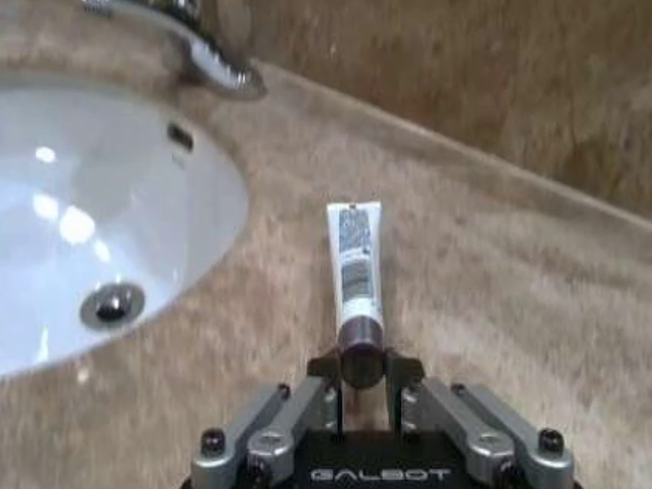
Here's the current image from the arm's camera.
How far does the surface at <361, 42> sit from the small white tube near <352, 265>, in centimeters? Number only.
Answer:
28.6
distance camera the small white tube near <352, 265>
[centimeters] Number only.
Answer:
24.4
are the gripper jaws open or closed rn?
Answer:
They're partly open, with a gap between the fingers.
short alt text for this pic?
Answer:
Robot gripper at a bathroom counter
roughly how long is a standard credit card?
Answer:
About 8.6 cm
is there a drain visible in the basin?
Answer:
Yes, there's a round metal drain in it.
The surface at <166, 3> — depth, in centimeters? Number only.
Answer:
47.7
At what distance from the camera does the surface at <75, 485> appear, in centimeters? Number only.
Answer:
20.0
